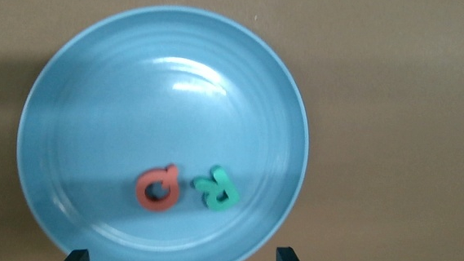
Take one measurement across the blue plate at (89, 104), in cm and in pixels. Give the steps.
Physical span ≈ 19.5 cm
Opposite edges: (17, 146), (307, 146)
Span in the image = 307 − 17 = 290 px
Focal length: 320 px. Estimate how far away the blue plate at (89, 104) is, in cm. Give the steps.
Distance from the camera = focal length × physical span ÷ span in the image = 320 × 19.5 ÷ 290 = 21.5 cm
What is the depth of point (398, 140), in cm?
27.5
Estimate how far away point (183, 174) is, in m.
0.239
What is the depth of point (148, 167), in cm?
23.3
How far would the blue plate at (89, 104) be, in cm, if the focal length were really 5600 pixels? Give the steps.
Distance from the camera = focal length × physical span ÷ span in the image = 5600 × 19.5 ÷ 290 = 376.6 cm
